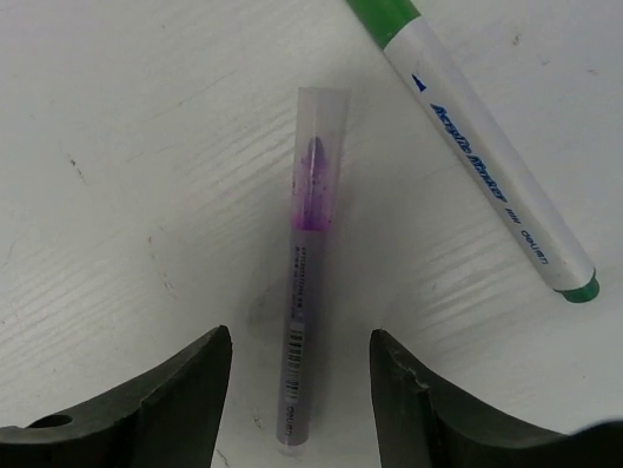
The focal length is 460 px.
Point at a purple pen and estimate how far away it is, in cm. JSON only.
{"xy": [322, 106], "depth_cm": 13.3}
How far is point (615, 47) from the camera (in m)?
0.122
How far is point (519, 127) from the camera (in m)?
0.130
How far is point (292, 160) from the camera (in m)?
0.138
